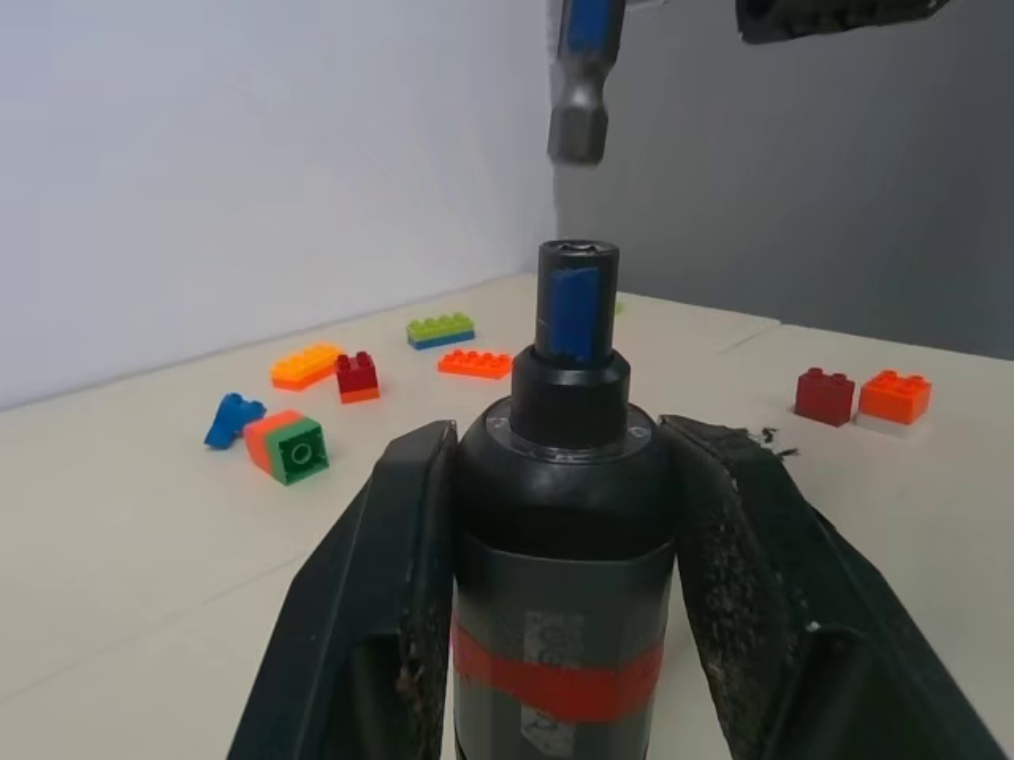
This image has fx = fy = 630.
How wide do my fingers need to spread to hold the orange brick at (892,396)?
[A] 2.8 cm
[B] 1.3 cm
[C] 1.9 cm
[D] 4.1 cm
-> [D] 4.1 cm
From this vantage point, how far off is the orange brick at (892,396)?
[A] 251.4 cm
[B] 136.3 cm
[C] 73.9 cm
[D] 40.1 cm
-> [D] 40.1 cm
